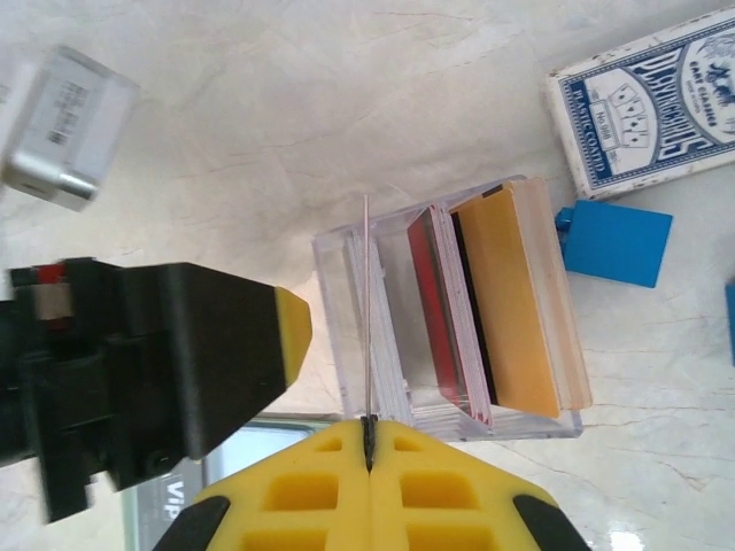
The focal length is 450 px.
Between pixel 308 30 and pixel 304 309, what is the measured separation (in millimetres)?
185

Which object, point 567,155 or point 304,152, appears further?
point 304,152

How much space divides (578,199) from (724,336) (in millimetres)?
93

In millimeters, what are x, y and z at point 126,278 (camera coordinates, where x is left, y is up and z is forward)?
(67, 0, 127)

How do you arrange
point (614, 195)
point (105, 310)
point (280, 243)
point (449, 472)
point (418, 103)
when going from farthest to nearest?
point (280, 243) → point (418, 103) → point (614, 195) → point (105, 310) → point (449, 472)

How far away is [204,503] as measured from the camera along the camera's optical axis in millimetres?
62

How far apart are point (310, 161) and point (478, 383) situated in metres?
0.164

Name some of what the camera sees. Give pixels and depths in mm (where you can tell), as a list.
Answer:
- small grey box (62,126): 134 mm
- blue-and-white card pack (645,109): 201 mm
- clear plastic box (530,424)

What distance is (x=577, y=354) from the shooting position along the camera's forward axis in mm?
159

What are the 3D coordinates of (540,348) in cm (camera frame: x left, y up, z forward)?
(-6.4, -2.6, 16.2)

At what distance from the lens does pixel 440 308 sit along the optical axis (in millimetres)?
189

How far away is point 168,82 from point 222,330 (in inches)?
9.14

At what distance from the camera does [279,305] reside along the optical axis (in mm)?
156

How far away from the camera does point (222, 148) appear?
0.940 feet

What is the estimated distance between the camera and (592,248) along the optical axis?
19.6cm

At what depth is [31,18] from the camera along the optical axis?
0.335 meters

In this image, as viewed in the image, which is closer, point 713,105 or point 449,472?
point 449,472

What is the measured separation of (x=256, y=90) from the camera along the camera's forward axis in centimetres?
28.0
